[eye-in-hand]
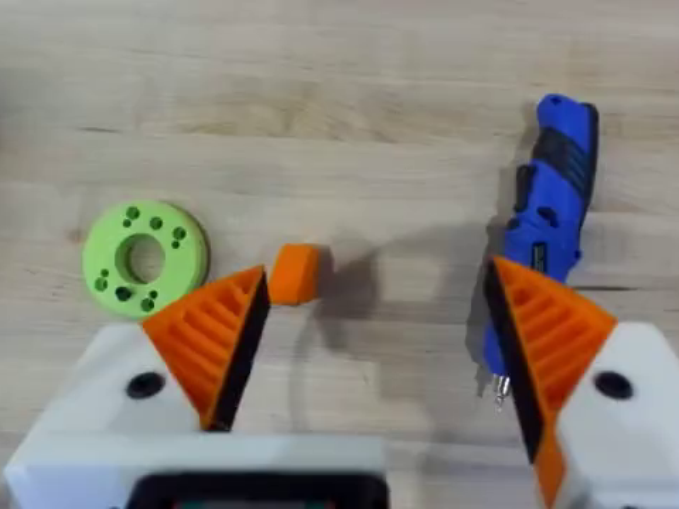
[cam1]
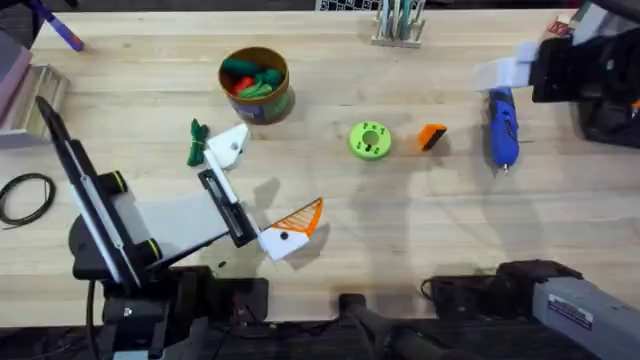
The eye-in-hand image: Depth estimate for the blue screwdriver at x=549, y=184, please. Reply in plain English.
It's 35.4cm away.
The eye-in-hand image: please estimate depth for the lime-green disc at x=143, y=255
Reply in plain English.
Around 40.9cm.
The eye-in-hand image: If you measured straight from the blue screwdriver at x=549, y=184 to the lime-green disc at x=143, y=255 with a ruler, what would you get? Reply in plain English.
Roughly 30.7cm.
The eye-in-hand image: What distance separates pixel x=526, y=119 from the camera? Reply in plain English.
39.3cm from the camera.
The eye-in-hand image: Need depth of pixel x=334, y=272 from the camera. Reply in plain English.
Estimated at 39.9cm.
